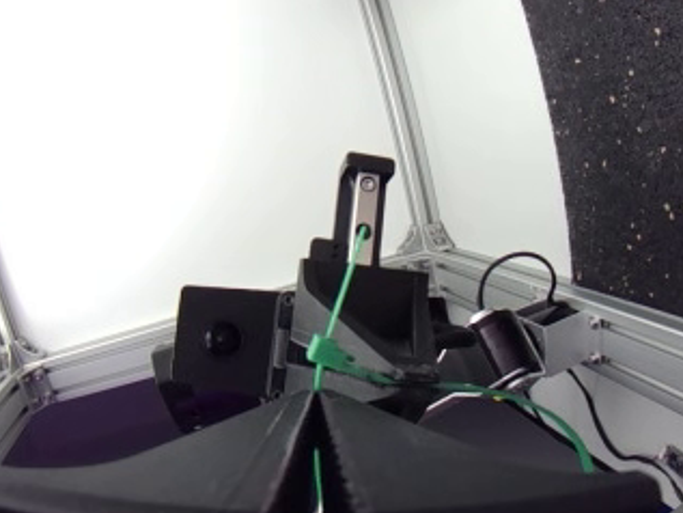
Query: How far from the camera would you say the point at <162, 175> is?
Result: That's 73.6 centimeters.
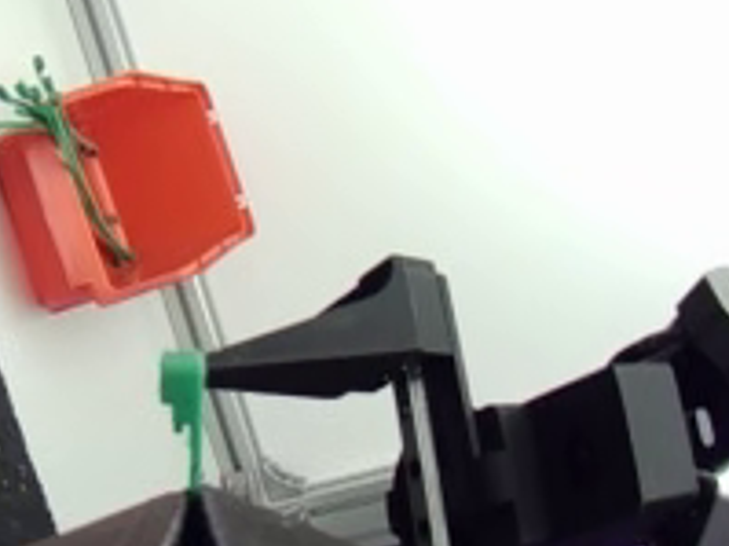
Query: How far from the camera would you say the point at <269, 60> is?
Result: That's 82.4 centimeters.
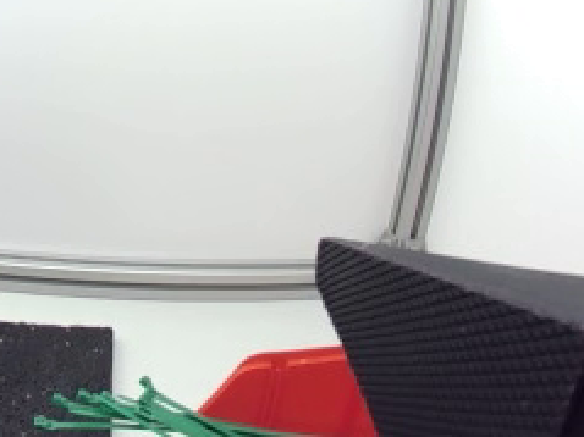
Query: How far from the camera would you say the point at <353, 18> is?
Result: That's 63.2 centimeters.
